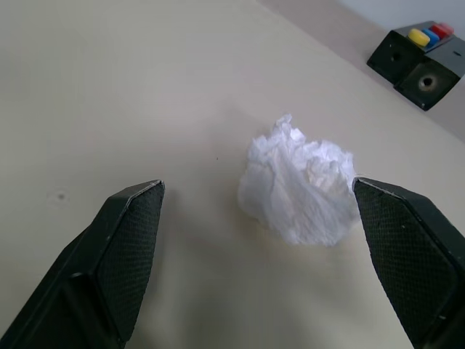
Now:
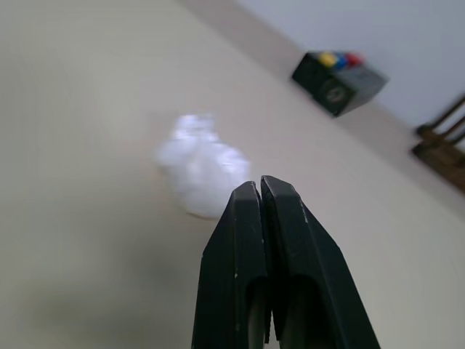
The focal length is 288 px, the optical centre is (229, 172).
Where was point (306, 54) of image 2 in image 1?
[390, 32]
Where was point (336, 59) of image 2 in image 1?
[426, 36]
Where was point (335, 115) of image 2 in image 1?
[423, 109]
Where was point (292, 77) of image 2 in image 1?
[367, 63]
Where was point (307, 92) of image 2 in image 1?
[388, 80]
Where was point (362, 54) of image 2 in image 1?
[449, 24]
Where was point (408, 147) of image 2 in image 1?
out of view
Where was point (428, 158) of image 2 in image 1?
out of view
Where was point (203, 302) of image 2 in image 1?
on the gripper
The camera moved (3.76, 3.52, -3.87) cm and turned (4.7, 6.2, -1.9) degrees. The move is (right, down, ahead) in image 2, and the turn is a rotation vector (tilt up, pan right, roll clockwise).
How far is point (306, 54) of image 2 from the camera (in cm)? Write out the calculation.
Same point in image 1: (390, 32)
Lens distortion: small
With the camera's turn undone = (390, 32) rotated by (-4.7, -6.2, 1.9) degrees = (350, 71)
Shift in x = 350 - 306 = 44 px
Pixels from centre = 350 - 229 = 121 px
Depth = (focal length * move right - pixels from centre * move ahead) / shift = (288 * 3.76 - 121 * (-3.87)) / 44 = (1082.88 - (-468.27)) / 44 = 1551.15 / 44 = 35.3 cm
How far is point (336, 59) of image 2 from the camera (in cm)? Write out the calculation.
Same point in image 1: (426, 36)
Lens distortion: small
With the camera's turn undone = (426, 36) rotated by (-4.7, -6.2, 1.9) degrees = (381, 77)
Shift in x = 381 - 336 = 45 px
Pixels from centre = 381 - 229 = 152 px
Depth = (focal length * move right - pixels from centre * move ahead) / shift = (288 * 3.76 - 152 * (-3.87)) / 45 = (1082.88 - (-588.24)) / 45 = 1671.12 / 45 = 37.1 cm
